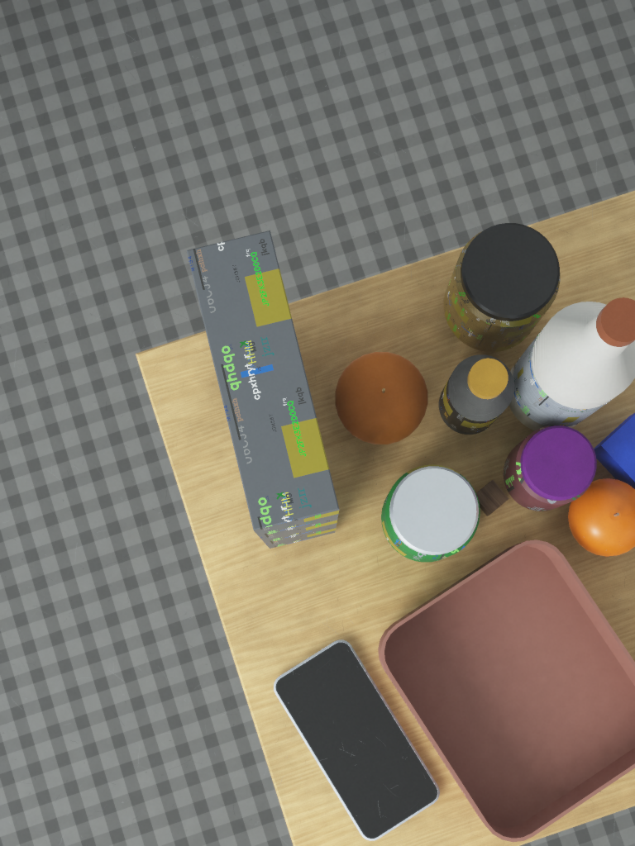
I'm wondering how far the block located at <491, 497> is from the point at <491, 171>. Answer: roughly 109.6 centimeters
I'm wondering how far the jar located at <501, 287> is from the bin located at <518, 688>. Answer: roughly 34.4 centimeters
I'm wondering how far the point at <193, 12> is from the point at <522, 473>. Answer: roughly 134.6 centimeters
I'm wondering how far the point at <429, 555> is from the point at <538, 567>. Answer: roughly 13.1 centimeters
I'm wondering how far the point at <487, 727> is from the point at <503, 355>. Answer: roughly 32.0 centimeters
